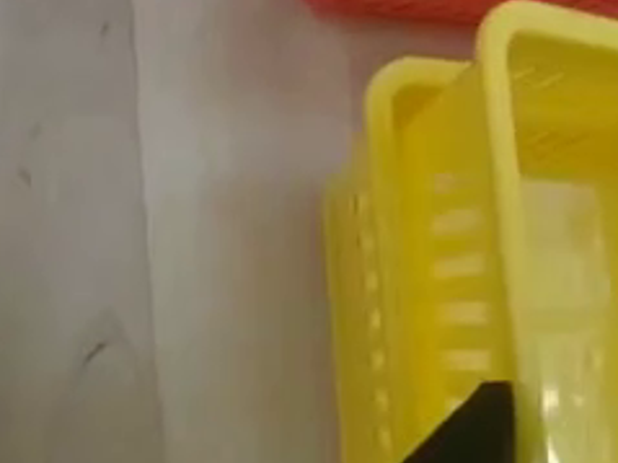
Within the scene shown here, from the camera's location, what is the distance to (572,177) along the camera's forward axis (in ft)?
0.647

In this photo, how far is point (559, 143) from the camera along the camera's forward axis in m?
0.176

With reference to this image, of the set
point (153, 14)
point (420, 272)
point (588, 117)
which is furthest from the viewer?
point (153, 14)

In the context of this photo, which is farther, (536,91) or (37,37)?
(37,37)

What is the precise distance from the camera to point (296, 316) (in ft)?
0.604

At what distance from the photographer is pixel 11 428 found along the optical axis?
0.163 metres

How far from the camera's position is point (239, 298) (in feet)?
0.591

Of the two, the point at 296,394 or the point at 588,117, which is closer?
the point at 588,117

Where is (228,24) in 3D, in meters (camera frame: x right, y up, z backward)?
(-0.016, 0.043, -0.186)

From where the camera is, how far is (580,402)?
0.642 ft

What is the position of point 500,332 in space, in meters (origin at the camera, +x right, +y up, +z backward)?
(0.025, -0.013, -0.107)

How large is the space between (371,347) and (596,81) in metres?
0.065

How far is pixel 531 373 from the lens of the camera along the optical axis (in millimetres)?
102

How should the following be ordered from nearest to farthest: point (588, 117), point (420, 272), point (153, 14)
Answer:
point (420, 272), point (588, 117), point (153, 14)

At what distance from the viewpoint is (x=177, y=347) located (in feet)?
0.572

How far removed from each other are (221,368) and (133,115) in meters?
0.053

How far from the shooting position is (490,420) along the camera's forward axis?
87mm

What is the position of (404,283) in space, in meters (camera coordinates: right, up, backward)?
(0.015, -0.008, -0.132)

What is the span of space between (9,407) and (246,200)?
0.194 ft

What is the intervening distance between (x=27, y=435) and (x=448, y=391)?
0.081 m

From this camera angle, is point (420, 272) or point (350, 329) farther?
point (350, 329)

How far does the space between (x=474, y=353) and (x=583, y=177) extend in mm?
98

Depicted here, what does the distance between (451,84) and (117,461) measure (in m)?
0.098
